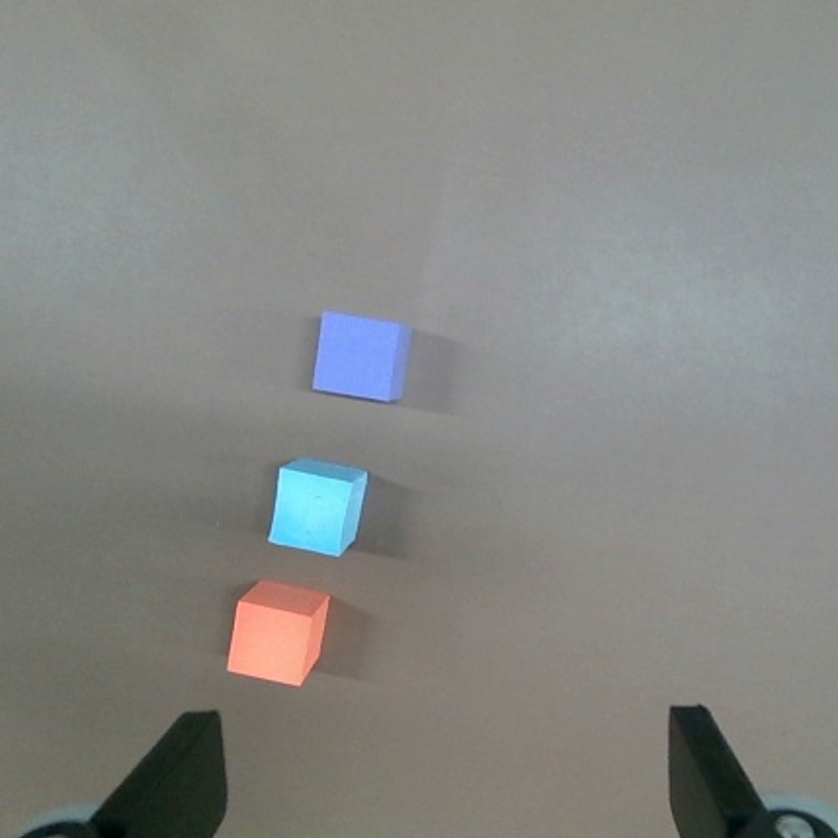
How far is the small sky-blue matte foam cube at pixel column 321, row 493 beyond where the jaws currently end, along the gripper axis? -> around 42.6 cm
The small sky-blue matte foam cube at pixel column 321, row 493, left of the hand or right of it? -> left
